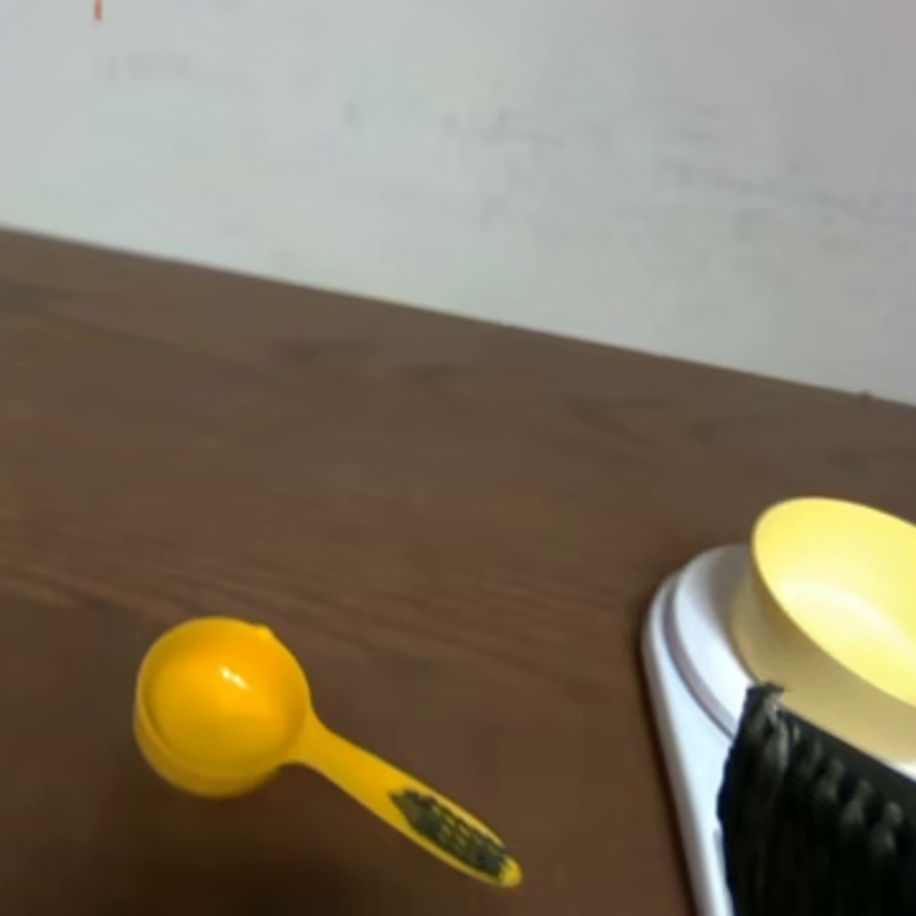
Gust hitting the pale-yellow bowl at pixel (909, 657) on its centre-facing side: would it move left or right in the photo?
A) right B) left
A

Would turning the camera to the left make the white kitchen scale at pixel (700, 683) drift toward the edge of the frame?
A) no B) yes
B

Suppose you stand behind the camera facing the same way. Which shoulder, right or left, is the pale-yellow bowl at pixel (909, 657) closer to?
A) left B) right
B

